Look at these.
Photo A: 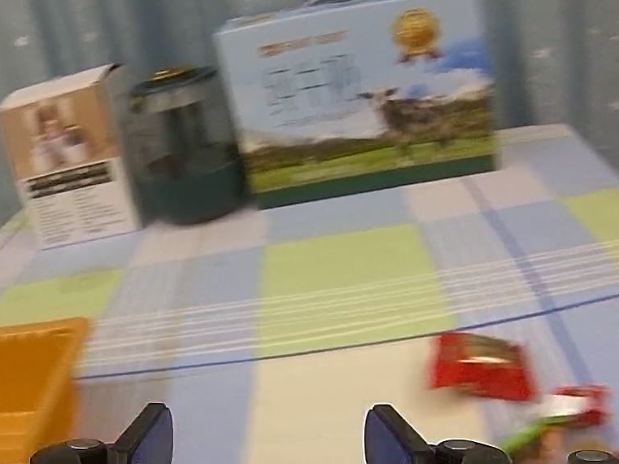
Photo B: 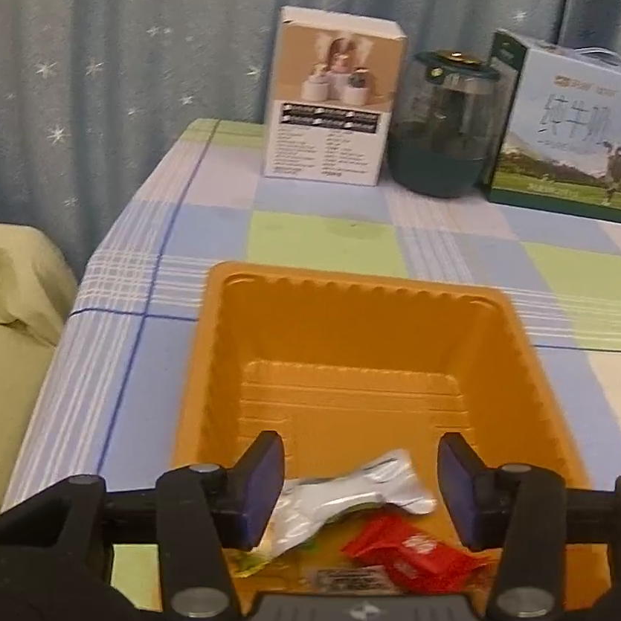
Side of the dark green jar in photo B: right.
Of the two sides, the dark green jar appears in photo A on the left.
